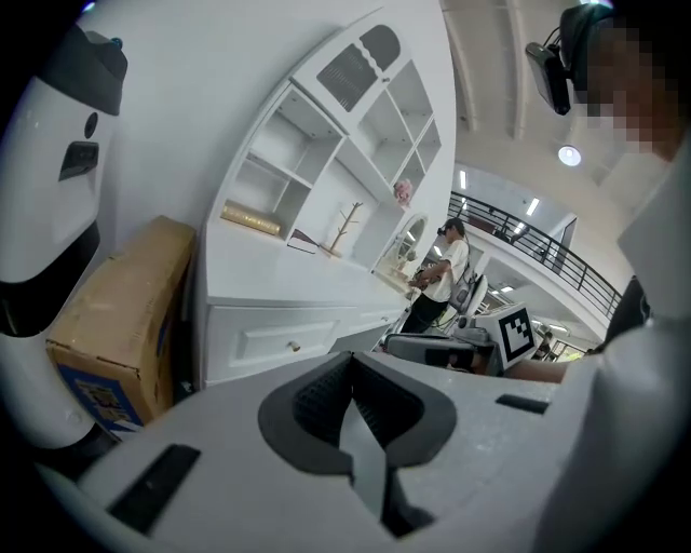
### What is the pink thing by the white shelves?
It looks like a bunch of pink flowers.

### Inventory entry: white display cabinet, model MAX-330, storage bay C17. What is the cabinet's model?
The cabinet's model is MAX-330.

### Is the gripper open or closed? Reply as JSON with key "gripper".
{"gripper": "closed"}

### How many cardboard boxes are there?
Just one

### What's the camera's distance to the small knob @ (290,345)?
376 mm.

### Of the spot at pixel (437,179) and the spot at pixel (267,160), is the latter farther from the camera? Write 1 for yes and 0 for no.
0

